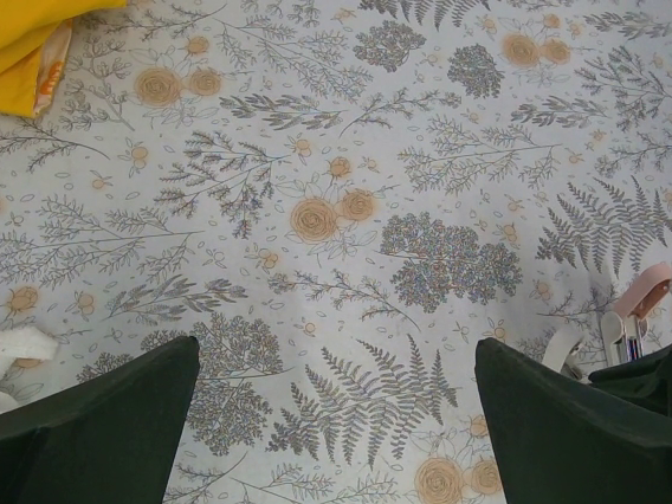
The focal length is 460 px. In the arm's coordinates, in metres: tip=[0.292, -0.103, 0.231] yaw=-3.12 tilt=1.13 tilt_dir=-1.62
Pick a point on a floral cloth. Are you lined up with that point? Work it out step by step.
Floral cloth: at (341, 192)
Going straight down, the gripper lands at: (297, 383)
Gap right in the picture ≈ 0.035 m
Gap up in the picture ≈ 0.164 m
Picture right, in the arm's axes = (cos(yaw), sin(yaw)) = (cos(-3.12), sin(-3.12)) = (-1.000, -0.022)
Picture up, in the arm's axes = (-sin(yaw), cos(yaw)) = (0.022, -1.000)
Move = gap right · picture right + gap up · picture up = 0.035 · (-1.000, -0.022) + 0.164 · (0.022, -1.000) = (-0.031, -0.165) m
Goal = tip + move = (0.292, -0.103) + (-0.031, -0.165) = (0.261, -0.268) m
Distance to move = √((-0.031)² + (-0.165)²) = 0.168 m
Lined up (within 0.02 m)? 0.168 ≥ 0.02, so no
